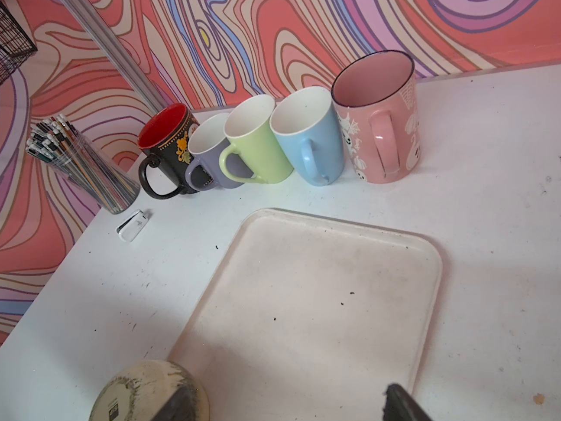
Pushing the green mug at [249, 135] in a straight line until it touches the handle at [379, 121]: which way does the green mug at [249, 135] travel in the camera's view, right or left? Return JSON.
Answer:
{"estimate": "right"}
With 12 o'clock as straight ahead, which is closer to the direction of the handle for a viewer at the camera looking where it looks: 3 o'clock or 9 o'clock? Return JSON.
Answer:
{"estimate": "3 o'clock"}
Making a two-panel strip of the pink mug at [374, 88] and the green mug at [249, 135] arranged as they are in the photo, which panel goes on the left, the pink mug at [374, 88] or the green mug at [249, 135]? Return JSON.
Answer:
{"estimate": "the green mug"}
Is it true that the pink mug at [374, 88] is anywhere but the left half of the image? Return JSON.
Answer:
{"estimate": "yes"}
